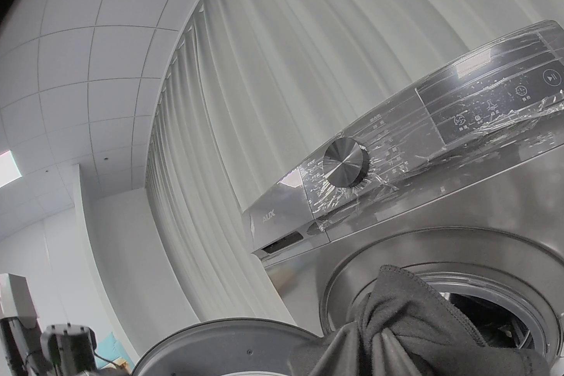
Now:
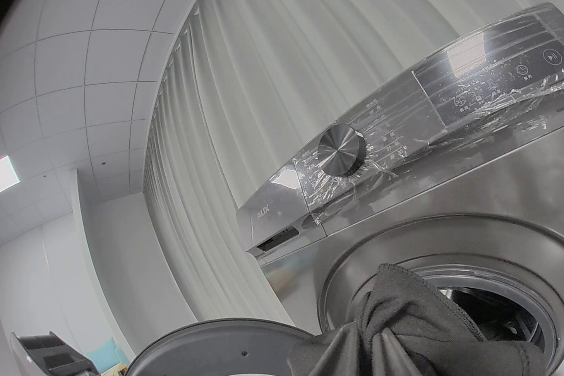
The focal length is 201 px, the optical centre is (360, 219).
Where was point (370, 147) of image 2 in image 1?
[373, 161]
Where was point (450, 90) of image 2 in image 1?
[451, 109]
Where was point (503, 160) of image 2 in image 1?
[499, 178]
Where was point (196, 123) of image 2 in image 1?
[200, 122]
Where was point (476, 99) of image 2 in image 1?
[475, 119]
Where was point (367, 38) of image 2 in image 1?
[372, 42]
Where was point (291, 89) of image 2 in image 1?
[295, 91]
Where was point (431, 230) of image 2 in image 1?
[429, 240]
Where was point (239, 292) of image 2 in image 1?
[240, 290]
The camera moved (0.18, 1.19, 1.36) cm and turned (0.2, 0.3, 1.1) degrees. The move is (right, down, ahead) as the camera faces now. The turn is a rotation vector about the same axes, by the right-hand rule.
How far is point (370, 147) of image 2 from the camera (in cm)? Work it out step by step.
In image 1: (373, 161)
Lens distortion: small
Without the rotation = (373, 161) rotated by (-0.2, -0.3, -1.1) degrees = (371, 162)
Disparity in y = 162 − 147 = 15 px
Pixels from centre = 162 − 219 = -57 px
Depth = (focal length × move down − pixels from centre × move ahead) ÷ disparity = (201 × 1.19 − (-57) × 1.36) ÷ 15 = (239.19 − (-77.52)) ÷ 15 = 316.71 ÷ 15 = 21.1 cm
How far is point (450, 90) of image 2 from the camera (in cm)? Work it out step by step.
In image 1: (451, 109)
Lens distortion: too large to triangulate
Estimated depth ≈ 15.9 cm
